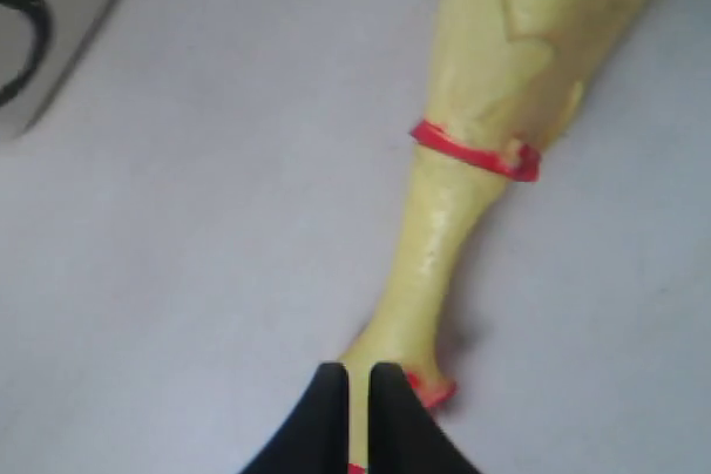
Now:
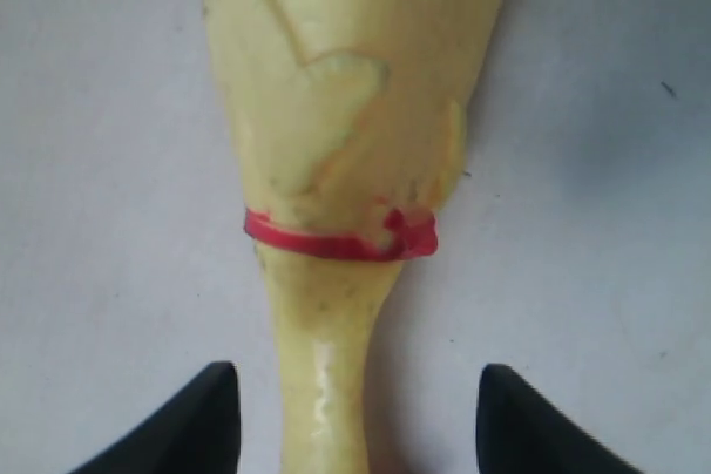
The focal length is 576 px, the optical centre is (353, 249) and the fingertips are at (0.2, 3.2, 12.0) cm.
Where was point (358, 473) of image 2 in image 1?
[436, 314]
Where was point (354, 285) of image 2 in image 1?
[479, 188]
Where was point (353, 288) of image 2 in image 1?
[478, 190]
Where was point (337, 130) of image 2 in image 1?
[517, 84]
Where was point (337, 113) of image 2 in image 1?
[522, 73]
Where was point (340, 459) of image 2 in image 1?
[429, 300]
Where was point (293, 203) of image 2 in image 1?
[466, 124]
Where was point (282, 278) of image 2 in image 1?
[431, 172]
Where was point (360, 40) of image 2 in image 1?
[550, 30]
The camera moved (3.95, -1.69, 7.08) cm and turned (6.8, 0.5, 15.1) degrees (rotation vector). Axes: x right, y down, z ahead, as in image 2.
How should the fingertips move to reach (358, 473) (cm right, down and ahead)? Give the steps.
In image 1: (436, 314)
Lens distortion: small
Without the rotation = (436, 314) rotated by (-6.8, -0.5, -15.1) degrees = (456, 360)
Parallax in y = 360 - 473 = -113 px
Pixels from centre = 360 - 249 = 111 px
Depth = (focal length × move down - pixels from centre × move ahead) / parallax = (576 × (-1.69) - 111 × 7.08) / (-113) = (-973.44 - 785.88) / (-113) = -1759.32 / (-113) = 15.6 cm
Right of the camera = (x - centre x) × depth / focal length = (358 - 353) × 15.6 / 576 = 0.1 cm
Down from the camera = (y - centre y) × depth / focal length = (473 - 249) × 15.6 / 576 = 6.1 cm
Offset = (right, down, depth) - fingertips = (0.1, 6.1, 15.6) - (0.2, 3.2, 12.0) = (-0.1, 2.9, 3.6) cm
Between the fingers? no
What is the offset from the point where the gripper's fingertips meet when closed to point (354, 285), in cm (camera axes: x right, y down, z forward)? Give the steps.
In image 1: (479, 188)
Lens distortion: small
Without the rotation = (479, 188) rotated by (-6.8, -0.5, -15.1) degrees = (462, 226)
Parallax in x = 462 - 354 = 108 px
Pixels from centre = 462 - 353 = 109 px
Depth = (focal length × move right - pixels from centre × move ahead) / parallax = (576 × 3.95 - 109 × 7.08) / 108 = (2275.2 - 771.72) / 108 = 1503.48 / 108 = 13.9 cm
Right of the camera = (x - centre x) × depth / focal length = (354 - 353) × 13.9 / 576 = 0.0 cm
Down from the camera = (y - centre y) × depth / focal length = (285 - 249) × 13.9 / 576 = 0.9 cm
Offset = (right, down, depth) - fingertips = (0.0, 0.9, 13.9) - (0.2, 3.2, 12.0) = (-0.2, -2.3, 1.9) cm
Between the fingers? no
